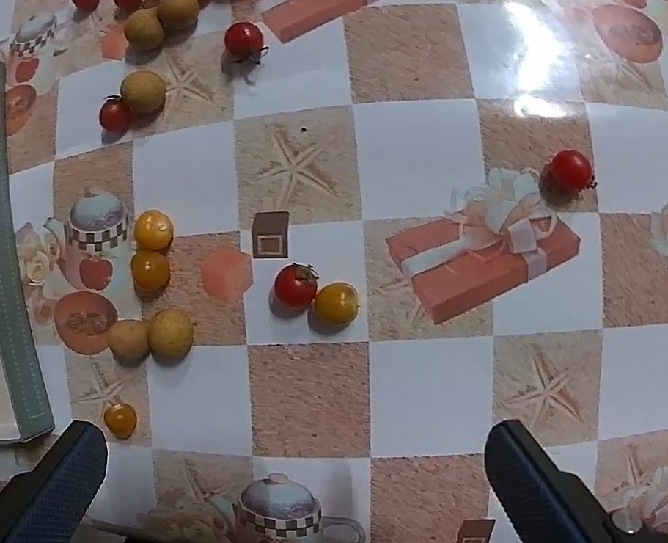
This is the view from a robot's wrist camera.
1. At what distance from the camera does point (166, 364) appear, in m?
0.248m or so.
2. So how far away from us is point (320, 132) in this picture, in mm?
Its depth is about 234mm.
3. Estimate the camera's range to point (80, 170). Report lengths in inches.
About 10.0in.
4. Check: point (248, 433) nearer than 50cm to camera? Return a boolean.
True
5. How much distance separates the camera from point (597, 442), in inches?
Approximately 8.4in.
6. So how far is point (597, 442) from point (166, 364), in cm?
roughly 25.8cm
